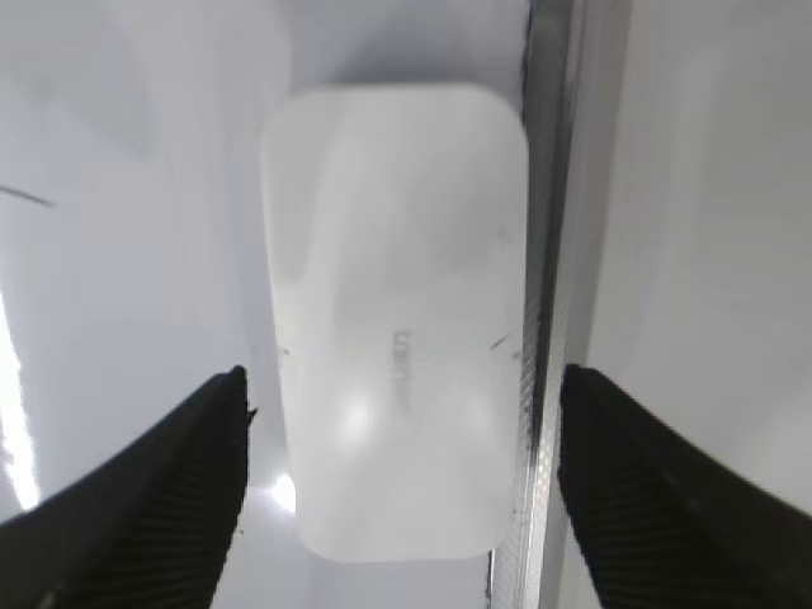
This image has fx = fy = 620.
(1) I'd like to know the width of the eraser located at x=395, y=317. (in centimetres)
Solution: Approximately 5.8cm
